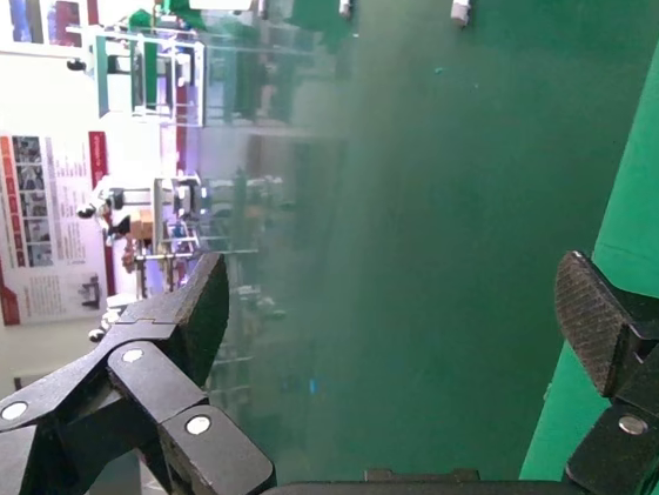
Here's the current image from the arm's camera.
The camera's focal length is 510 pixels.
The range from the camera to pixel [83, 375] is 104 millimetres.
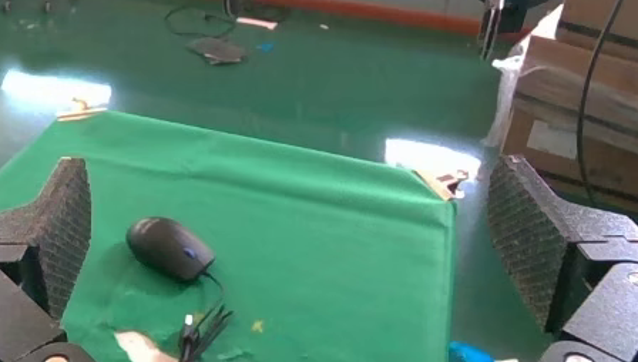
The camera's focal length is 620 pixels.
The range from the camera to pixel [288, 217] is 755 millimetres.
